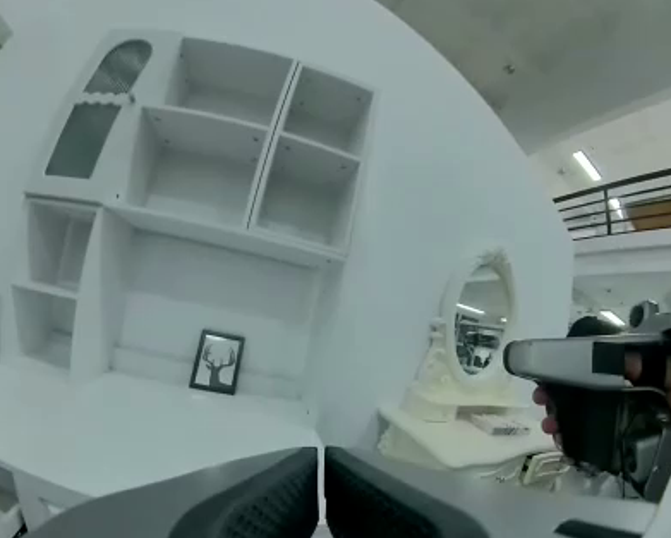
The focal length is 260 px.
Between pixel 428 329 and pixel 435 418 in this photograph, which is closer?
pixel 435 418

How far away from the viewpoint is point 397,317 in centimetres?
111.4

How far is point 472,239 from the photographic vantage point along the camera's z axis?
132.2 cm

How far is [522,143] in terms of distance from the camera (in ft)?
14.28

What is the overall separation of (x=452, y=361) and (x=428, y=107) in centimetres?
135.9

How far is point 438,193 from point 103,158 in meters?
1.35

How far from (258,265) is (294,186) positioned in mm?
342

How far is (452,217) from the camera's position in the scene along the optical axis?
4.226 feet

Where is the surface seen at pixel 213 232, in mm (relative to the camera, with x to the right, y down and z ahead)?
(-361, -116, 741)

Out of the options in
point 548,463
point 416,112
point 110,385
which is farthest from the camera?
point 416,112

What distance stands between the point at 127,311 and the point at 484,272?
1689 millimetres

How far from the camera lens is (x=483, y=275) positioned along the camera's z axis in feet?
4.46

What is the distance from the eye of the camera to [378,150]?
1.19 meters

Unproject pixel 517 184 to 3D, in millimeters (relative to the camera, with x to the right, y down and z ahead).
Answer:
(1193, -597, 1548)

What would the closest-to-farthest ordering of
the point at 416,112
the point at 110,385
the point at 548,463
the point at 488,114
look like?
the point at 110,385 → the point at 548,463 → the point at 416,112 → the point at 488,114

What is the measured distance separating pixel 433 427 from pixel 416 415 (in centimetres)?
9.3

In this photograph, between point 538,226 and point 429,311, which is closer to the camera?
point 429,311

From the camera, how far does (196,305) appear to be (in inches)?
33.63

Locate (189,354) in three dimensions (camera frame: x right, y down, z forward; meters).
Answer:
(-0.524, 0.292, 0.813)

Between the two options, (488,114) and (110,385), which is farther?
(488,114)

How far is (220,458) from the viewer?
16.71 inches

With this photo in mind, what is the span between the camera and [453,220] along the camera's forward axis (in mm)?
1289

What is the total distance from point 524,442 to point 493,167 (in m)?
1.51
